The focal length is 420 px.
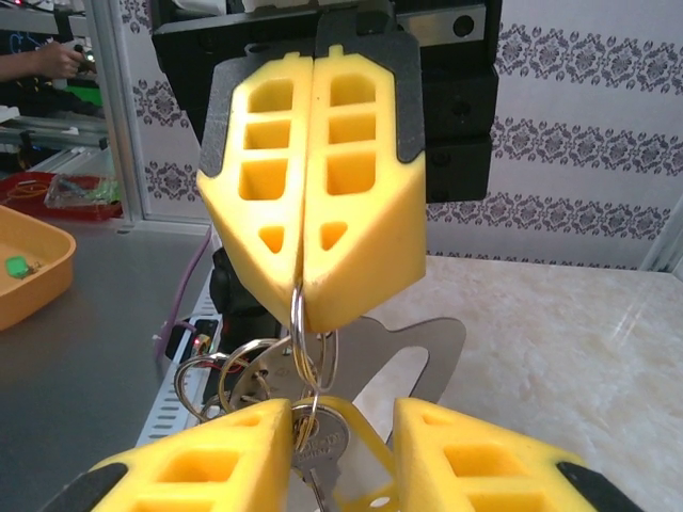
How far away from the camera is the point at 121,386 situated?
1.460 feet

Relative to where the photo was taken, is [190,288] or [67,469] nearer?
[67,469]

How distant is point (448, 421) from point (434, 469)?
1.7 centimetres

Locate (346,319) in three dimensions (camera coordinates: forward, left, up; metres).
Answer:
(0.089, -0.001, -0.012)

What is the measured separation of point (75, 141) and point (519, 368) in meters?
1.113

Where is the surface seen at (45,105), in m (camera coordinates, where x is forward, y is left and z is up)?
(1.195, 0.853, 0.448)

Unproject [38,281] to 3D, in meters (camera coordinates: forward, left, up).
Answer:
(0.494, 0.360, -0.024)

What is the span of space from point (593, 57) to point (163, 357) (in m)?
0.755

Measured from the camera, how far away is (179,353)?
0.497m

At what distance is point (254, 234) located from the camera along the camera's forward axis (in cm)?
8.4

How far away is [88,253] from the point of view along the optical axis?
2.104 ft

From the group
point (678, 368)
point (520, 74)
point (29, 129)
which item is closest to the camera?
point (678, 368)

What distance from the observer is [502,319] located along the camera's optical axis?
61.6 centimetres

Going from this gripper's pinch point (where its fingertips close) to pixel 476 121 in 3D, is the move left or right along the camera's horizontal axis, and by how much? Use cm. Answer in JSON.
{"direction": "right", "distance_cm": 4.3}

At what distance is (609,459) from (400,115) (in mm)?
494

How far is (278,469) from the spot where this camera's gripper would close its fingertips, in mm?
20

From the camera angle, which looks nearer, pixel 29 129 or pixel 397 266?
pixel 397 266

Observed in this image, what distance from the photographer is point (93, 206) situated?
0.730 metres

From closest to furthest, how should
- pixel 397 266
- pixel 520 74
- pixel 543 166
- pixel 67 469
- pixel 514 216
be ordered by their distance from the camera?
1. pixel 397 266
2. pixel 67 469
3. pixel 520 74
4. pixel 543 166
5. pixel 514 216

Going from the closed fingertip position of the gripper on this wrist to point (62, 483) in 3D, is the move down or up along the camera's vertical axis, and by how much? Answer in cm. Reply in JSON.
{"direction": "down", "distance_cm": 15.6}

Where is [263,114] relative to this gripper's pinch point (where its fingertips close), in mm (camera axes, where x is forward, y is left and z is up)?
(3, 19, 69)

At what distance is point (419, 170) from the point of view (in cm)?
8.5

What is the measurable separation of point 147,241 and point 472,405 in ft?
1.807

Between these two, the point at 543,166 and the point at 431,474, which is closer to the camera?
the point at 431,474

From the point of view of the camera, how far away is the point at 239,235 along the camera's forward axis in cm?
8.5

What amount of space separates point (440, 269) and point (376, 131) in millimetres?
643

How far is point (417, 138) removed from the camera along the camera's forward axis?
3.43 inches
